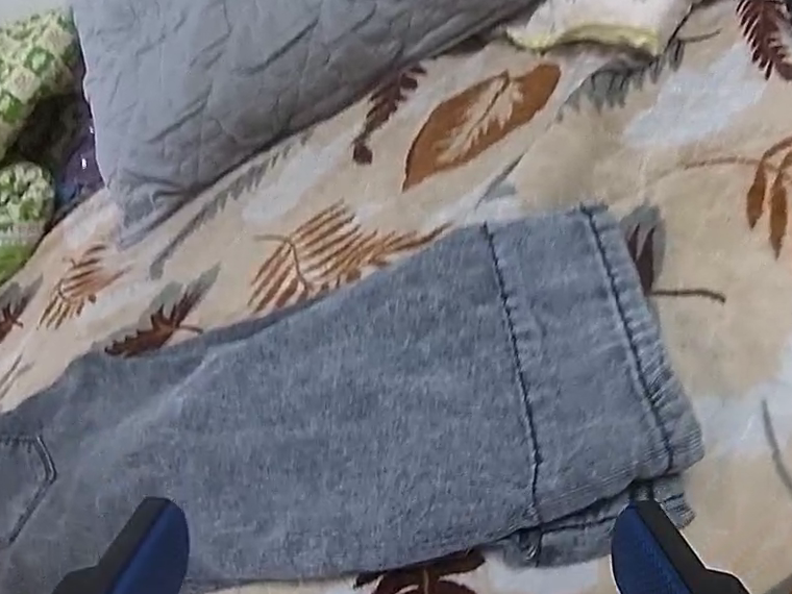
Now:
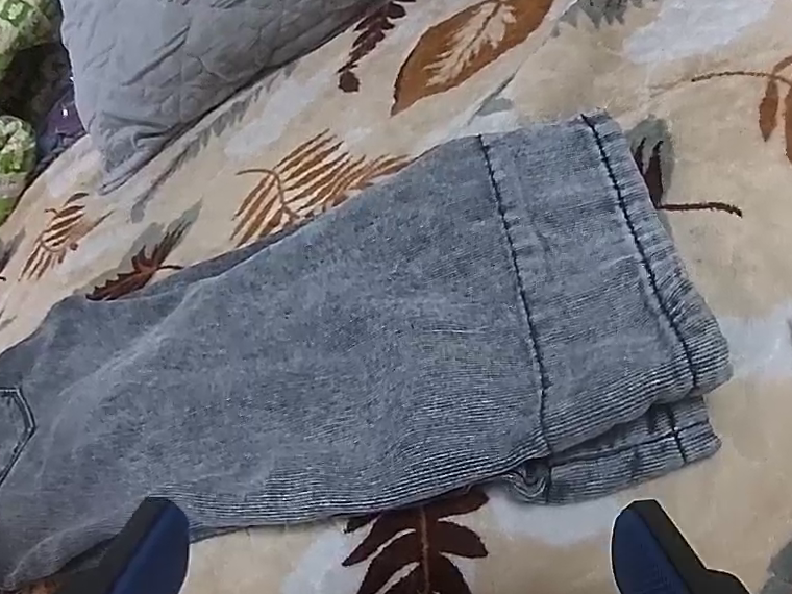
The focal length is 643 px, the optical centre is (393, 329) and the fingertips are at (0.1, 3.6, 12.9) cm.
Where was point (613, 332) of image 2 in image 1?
[600, 414]
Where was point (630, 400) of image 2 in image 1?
[612, 477]
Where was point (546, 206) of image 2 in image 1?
[544, 293]
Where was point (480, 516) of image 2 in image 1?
[477, 576]
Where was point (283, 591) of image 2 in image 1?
out of view
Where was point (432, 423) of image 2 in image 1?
[436, 493]
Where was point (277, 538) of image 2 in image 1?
[291, 590]
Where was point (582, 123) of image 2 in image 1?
[580, 213]
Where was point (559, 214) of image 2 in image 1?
[556, 300]
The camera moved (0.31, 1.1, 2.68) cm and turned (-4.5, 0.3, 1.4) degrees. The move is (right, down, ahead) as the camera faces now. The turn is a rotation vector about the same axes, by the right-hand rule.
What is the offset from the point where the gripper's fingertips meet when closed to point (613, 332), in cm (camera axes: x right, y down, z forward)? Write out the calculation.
In image 1: (600, 414)
Lens distortion: too large to triangulate
Depth by eye: about 22.5 cm
Right of the camera: about 8.0 cm
Down from the camera: about 0.1 cm
Offset = (right, down, depth) - fingertips = (8.0, 0.1, 22.5) - (0.1, 3.6, 12.9) = (7.9, -3.5, 9.6) cm
Between the fingers? no
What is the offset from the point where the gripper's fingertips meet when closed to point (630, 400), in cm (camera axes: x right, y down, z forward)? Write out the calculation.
In image 1: (612, 477)
Lens distortion: too large to triangulate
Depth by eye: about 18.8 cm
Right of the camera: about 7.3 cm
Down from the camera: about 2.2 cm
Offset = (right, down, depth) - fingertips = (7.3, 2.2, 18.8) - (0.1, 3.6, 12.9) = (7.2, -1.4, 5.9) cm
Between the fingers? no
